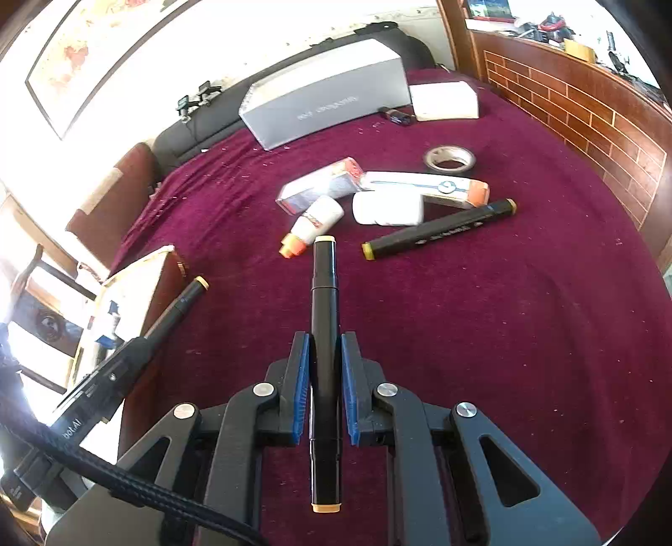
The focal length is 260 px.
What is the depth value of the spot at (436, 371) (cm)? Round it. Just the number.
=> 15
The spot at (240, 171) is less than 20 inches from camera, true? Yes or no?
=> yes
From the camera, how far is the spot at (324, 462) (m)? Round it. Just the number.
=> 0.09
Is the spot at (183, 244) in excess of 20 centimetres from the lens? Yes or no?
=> yes
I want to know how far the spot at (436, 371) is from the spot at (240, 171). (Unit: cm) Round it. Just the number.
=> 45
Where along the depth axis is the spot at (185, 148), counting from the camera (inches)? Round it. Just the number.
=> 51
